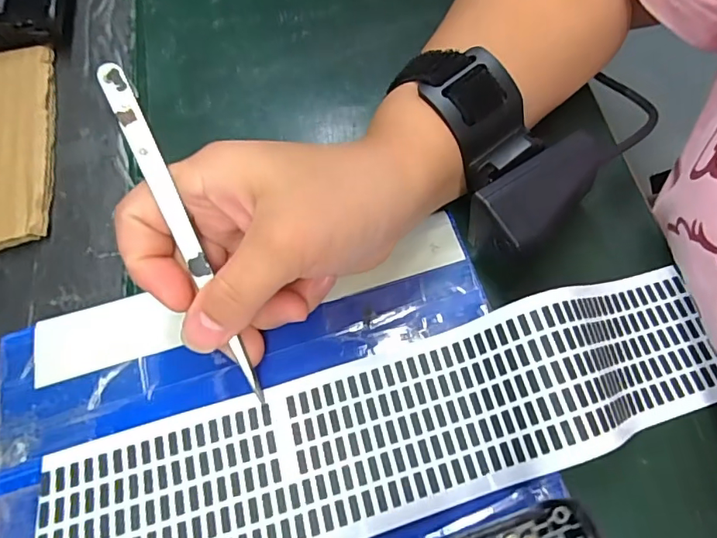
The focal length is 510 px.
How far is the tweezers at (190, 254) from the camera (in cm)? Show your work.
Edges: (104, 63), (259, 401)
True span parallel to the image plane ≈ 13.8 cm
Apparent span = √((259 - 104)² + (401 - 63)²) = 372 px
Depth = focal length · true span / apparent span = 510 · 13.8 / 372 = 18.9 cm
